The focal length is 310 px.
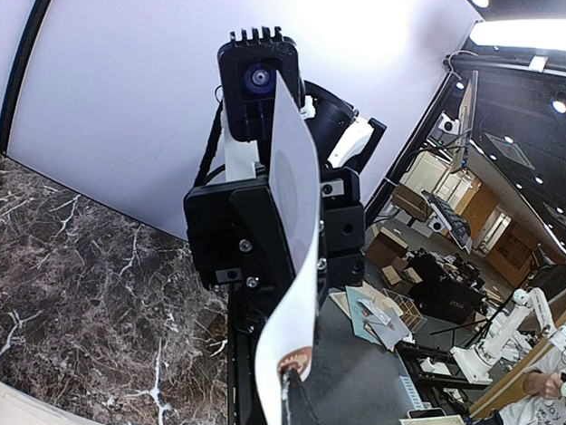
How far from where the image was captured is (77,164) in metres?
0.675

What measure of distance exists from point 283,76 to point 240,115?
0.091 ft

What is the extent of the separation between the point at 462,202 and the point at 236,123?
6.335 meters

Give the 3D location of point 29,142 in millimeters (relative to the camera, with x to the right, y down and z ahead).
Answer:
(-681, -191, 628)

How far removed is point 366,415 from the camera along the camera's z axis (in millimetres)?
504

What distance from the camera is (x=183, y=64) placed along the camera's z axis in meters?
0.622

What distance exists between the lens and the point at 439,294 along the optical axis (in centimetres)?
316.8

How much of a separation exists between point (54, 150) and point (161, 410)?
2.250ft

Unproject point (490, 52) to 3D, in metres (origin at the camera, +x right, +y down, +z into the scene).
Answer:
(0.439, -0.338, 0.495)

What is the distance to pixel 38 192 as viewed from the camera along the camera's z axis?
0.546 meters

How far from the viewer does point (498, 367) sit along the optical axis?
3.019 meters

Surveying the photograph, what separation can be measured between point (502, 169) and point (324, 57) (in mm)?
6117

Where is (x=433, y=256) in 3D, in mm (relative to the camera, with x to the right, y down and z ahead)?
(1792, 522, 3388)

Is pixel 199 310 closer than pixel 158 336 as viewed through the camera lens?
No

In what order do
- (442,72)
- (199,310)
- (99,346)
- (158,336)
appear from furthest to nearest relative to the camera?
(442,72) > (199,310) > (158,336) > (99,346)

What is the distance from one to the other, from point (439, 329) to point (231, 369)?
340.0 centimetres

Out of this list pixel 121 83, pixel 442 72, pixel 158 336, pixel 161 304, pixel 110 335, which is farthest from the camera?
pixel 442 72

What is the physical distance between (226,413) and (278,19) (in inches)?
29.92

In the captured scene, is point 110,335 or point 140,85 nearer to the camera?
point 110,335

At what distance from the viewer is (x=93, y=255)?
508mm

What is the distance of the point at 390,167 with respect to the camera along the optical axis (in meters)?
0.781

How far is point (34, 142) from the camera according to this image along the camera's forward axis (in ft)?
2.072

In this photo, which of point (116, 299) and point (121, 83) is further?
point (121, 83)
